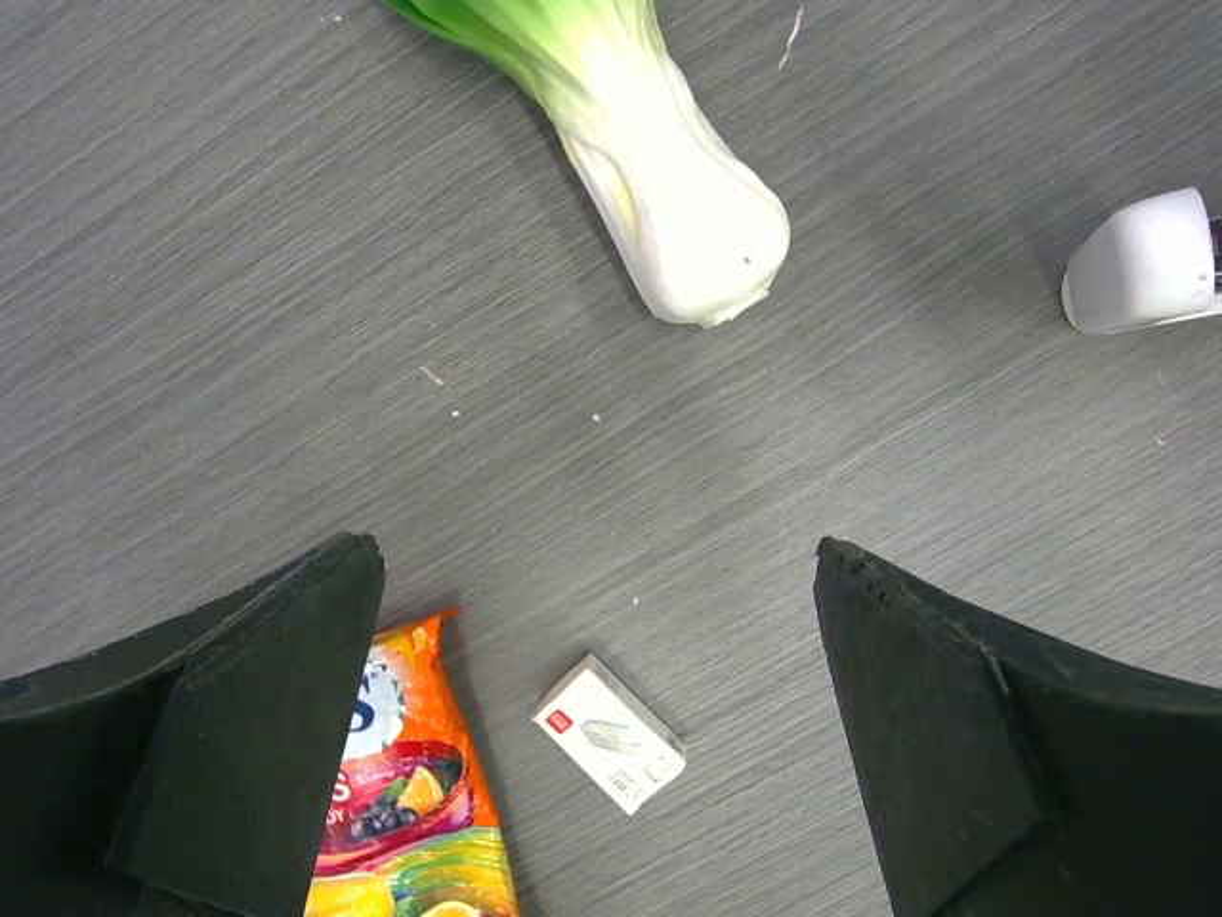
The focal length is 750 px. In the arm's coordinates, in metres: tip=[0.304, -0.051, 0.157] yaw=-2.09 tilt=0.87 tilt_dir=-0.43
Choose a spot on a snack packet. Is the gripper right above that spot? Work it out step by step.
Snack packet: pixel (413, 849)
Going straight down, the gripper lands at: (637, 504)
Offset right in the picture ≈ -0.083 m
Offset up in the picture ≈ -0.129 m
Picture right, in the arm's axes = (cos(yaw), sin(yaw)) = (cos(-2.09), sin(-2.09)) = (-0.496, -0.868)
Picture up, in the arm's axes = (-sin(yaw), cos(yaw)) = (0.868, -0.496)
Move = offset right · picture right + offset up · picture up = -0.083 · (-0.496, -0.868) + (-0.129) · (0.868, -0.496) = (-0.071, 0.136) m
Target = tip + move = (0.304, -0.051) + (-0.071, 0.136) = (0.233, 0.085) m
Distance to move = √((-0.071)² + 0.136²) = 0.153 m
Lined up (within 0.02 m)? 0.153 ≥ 0.02, so no
